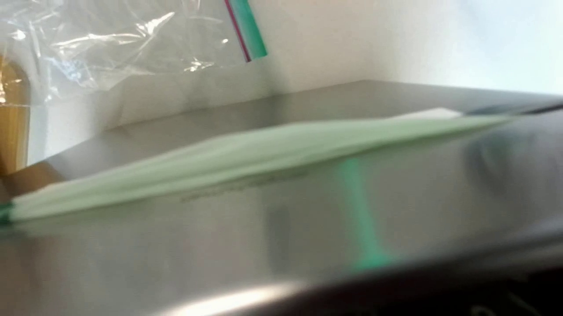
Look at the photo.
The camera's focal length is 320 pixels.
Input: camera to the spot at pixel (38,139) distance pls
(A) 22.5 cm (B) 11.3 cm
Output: A
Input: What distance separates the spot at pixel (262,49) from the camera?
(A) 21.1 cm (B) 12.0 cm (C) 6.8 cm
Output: A
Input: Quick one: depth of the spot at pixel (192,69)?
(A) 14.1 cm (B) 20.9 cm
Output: B
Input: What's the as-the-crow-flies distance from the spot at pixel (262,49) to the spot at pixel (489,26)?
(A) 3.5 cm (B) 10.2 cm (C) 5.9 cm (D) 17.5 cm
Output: D
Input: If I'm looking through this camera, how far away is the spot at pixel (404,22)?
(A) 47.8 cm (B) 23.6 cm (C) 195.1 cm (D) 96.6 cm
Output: B
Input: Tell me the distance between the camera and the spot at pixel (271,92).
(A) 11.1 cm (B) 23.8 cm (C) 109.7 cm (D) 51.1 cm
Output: B
